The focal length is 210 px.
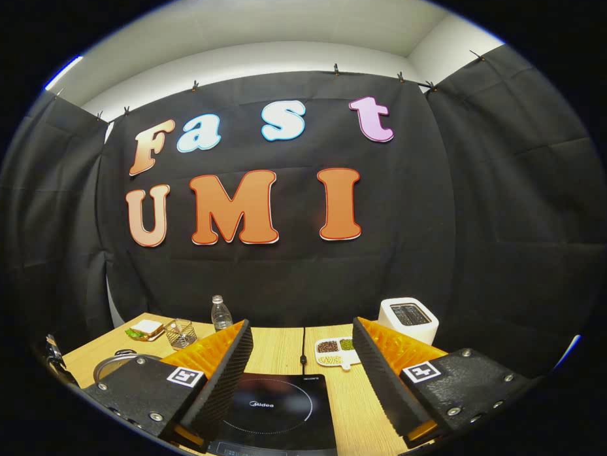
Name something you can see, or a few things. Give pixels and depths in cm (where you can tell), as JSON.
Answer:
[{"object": "cooktop", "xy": [277, 409]}, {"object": "toaster", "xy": [408, 318], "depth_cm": 40.5}, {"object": "small snack tray", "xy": [335, 350], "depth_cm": 50.1}]

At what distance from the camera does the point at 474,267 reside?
2.155 ft

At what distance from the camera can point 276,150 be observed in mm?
754

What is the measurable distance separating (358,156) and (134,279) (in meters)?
1.166

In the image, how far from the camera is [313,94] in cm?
76.4

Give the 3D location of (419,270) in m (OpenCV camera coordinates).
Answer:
(0.492, 0.201, 0.772)

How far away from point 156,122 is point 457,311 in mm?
1777

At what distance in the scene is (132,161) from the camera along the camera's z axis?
0.708 m

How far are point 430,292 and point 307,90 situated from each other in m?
1.178

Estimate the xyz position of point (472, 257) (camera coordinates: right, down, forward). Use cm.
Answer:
(73.5, 13.9, 67.3)

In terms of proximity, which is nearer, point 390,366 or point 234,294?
point 390,366

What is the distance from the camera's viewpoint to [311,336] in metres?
0.613

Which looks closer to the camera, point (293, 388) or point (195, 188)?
point (293, 388)

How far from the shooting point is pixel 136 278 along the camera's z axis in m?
0.713

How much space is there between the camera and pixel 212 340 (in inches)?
4.03

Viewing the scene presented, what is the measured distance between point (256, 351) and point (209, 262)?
0.419m

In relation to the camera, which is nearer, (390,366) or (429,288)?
(390,366)

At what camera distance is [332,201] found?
75.8cm
